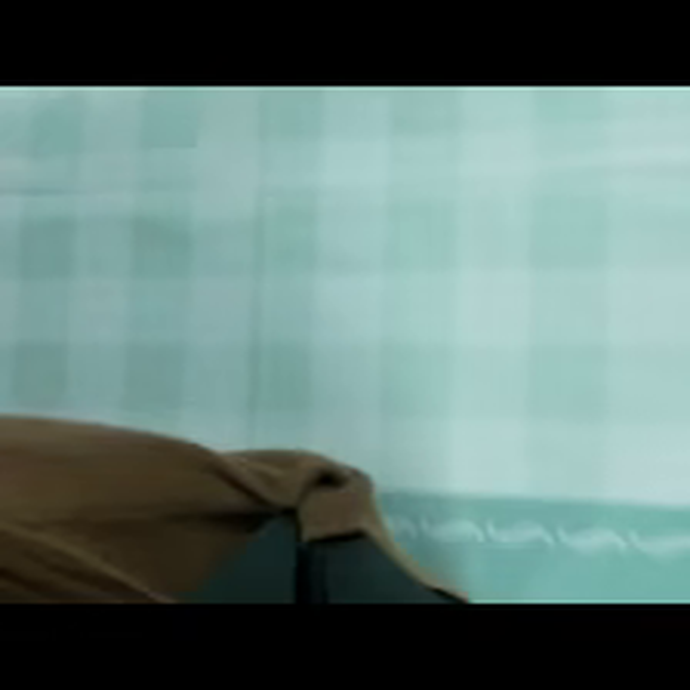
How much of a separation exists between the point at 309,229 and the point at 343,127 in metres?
0.07

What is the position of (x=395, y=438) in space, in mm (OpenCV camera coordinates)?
(54, 31, 398)

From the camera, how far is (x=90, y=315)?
1.479 ft

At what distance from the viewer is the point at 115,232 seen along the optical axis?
1.481ft

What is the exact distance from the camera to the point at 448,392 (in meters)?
0.39

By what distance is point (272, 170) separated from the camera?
0.43 metres

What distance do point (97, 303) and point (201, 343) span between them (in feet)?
0.25

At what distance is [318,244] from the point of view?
0.42 meters

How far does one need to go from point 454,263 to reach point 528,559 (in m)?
0.17

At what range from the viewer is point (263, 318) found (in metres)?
0.42

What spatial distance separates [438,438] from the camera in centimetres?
39.2

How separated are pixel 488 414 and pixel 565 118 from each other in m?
0.17

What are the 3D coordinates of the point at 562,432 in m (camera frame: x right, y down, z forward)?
(0.139, 0.026, 0.375)

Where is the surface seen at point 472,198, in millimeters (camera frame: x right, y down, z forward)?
(98, -105, 399)

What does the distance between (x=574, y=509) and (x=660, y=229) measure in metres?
0.15

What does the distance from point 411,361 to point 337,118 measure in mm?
155

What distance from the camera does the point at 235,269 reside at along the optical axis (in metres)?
0.43

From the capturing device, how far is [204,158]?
0.44m
